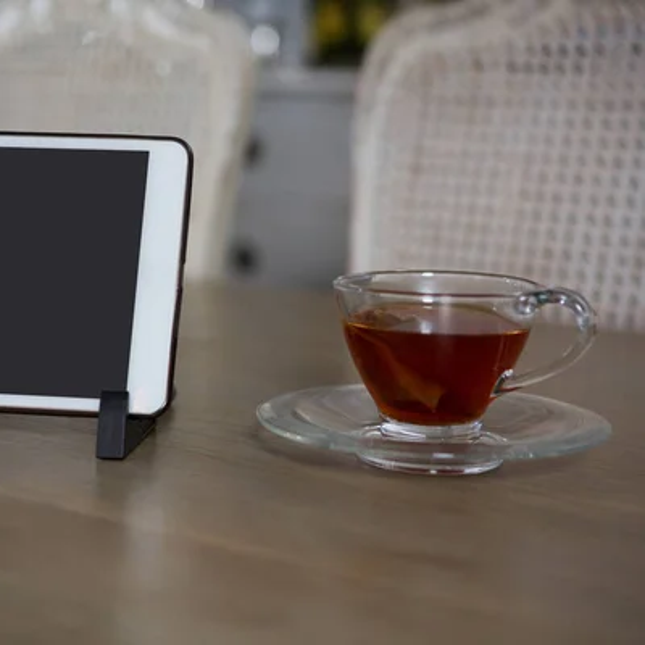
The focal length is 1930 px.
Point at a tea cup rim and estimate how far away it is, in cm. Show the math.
Location: (429, 273)
Edge pixels: (332, 281), (545, 287)
Size in the image = √((545 − 332)² + (287 − 281)²) = 213 px
Actual size ≈ 9.7 cm
Depth = focal length × actual size ÷ size in the image = 1930 × 9.7 ÷ 213 = 87.9 cm
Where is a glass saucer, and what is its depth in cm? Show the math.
Location: (420, 457)
Edge pixels: (258, 418), (607, 437)
Size in the image = √((607 − 258)² + (437 − 418)²) = 350 px
Actual size ≈ 15.2 cm
Depth = focal length × actual size ÷ size in the image = 1930 × 15.2 ÷ 350 = 83.8 cm
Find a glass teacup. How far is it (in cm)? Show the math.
Location: (447, 345)
Edge pixels: (353, 355), (592, 329)
Size in the image = √((592 − 353)² + (355 − 329)²) = 240 px
Actual size ≈ 10.5 cm
Depth = focal length × actual size ÷ size in the image = 1930 × 10.5 ÷ 240 = 84.4 cm
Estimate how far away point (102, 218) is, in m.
0.86
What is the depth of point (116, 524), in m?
0.73
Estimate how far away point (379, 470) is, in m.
0.81
